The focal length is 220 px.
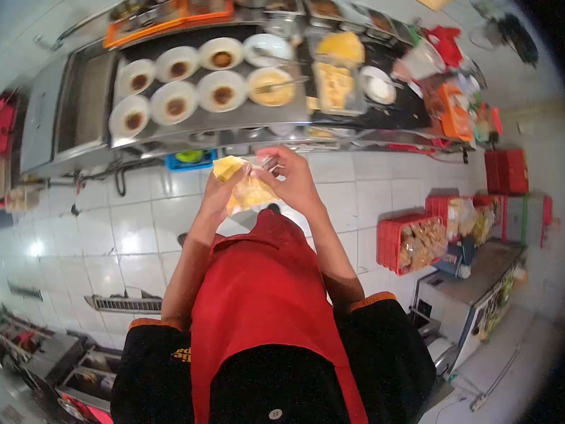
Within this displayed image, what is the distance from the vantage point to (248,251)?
47.8 cm

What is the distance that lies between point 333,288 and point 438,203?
6.496ft

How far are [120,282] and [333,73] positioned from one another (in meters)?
2.00

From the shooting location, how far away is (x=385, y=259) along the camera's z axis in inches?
65.86

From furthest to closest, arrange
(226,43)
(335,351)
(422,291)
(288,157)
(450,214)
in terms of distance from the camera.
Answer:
1. (422,291)
2. (450,214)
3. (226,43)
4. (288,157)
5. (335,351)

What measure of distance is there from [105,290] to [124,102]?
1.61 meters

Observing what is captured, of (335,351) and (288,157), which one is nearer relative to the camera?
(335,351)

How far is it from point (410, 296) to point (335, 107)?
92.88 inches

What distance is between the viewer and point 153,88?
66.5 centimetres

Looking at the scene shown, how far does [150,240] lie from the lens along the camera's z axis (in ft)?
4.69

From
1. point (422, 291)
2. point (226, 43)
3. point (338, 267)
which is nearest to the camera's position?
point (338, 267)

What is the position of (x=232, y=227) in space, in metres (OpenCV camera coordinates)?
(-0.315, 0.096, 1.359)

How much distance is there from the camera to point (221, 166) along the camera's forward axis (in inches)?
16.35

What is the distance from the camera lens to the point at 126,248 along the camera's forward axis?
136.2cm

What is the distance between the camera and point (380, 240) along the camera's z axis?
68.53 inches

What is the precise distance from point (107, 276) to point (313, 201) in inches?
72.65

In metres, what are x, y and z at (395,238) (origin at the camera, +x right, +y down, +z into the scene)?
(0.907, 0.202, 1.560)

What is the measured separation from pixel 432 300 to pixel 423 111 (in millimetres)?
1878

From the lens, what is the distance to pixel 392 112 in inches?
32.19

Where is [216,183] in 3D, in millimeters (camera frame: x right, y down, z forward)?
(-125, -55, 399)

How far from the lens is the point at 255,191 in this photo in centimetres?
43.0

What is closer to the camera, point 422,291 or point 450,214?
point 450,214
